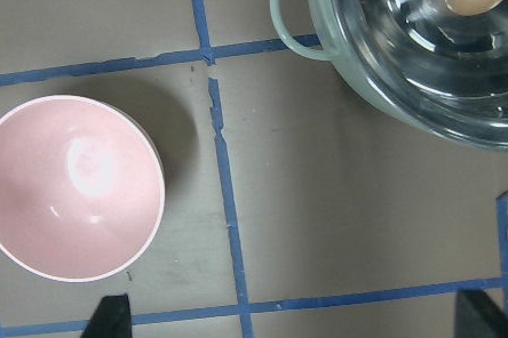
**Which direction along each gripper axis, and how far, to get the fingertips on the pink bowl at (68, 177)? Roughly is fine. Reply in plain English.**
The gripper should go 0.17 m left, 0.03 m down and 0.30 m forward.

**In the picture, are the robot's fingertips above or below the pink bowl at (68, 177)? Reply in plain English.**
The robot's fingertips appear below the pink bowl at (68, 177) in the picture.

